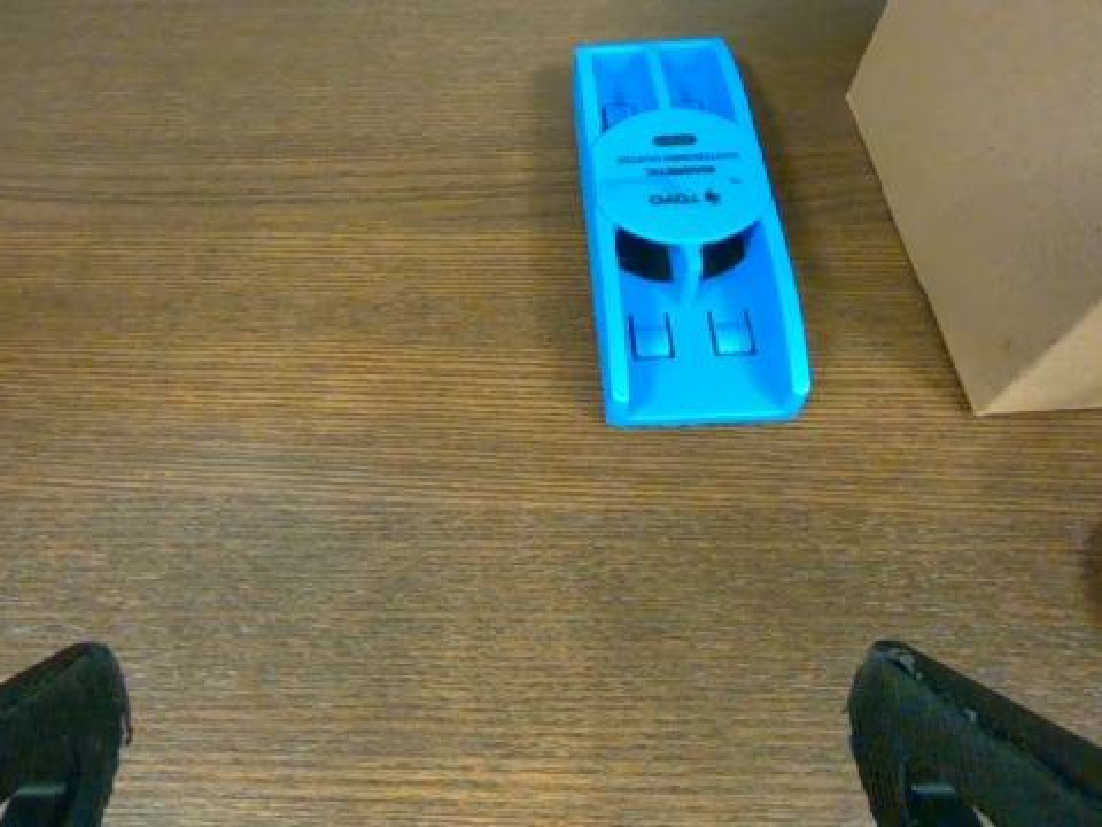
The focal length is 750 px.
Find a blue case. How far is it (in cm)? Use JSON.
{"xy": [703, 341], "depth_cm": 20.6}
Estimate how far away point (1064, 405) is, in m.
0.20
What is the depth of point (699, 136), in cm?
22.1
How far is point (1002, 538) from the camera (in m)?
0.19
